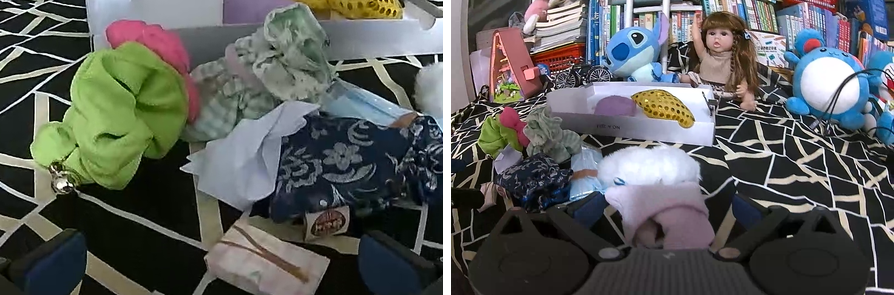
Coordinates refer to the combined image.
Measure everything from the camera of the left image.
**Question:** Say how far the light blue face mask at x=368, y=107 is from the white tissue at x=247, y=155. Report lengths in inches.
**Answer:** 4.1 in.

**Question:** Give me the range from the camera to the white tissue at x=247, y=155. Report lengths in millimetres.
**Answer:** 186 mm.

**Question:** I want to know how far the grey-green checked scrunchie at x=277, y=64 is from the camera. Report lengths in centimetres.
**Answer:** 21.3 cm.

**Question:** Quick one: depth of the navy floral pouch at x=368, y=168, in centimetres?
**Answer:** 18.1 cm.

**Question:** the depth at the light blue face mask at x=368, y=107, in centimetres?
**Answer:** 25.6 cm.

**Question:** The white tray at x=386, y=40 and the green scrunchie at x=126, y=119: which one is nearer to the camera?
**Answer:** The green scrunchie.

